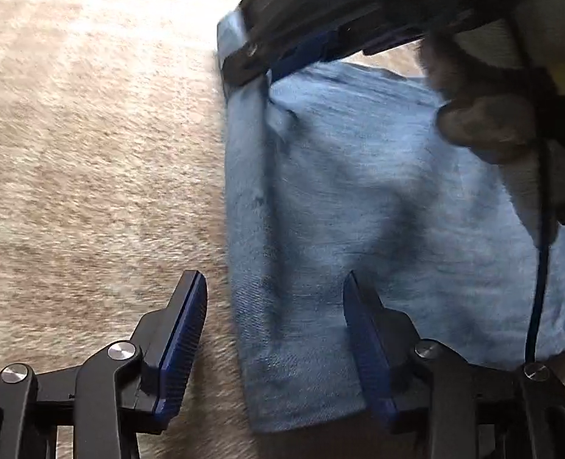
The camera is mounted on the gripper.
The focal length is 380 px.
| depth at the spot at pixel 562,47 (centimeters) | 6.1 |
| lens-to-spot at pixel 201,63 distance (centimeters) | 21.3 |
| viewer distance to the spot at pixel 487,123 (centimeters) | 8.0 |
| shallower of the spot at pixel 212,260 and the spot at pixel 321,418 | spot at pixel 321,418 |
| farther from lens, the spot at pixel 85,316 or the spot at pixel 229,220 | spot at pixel 229,220 |
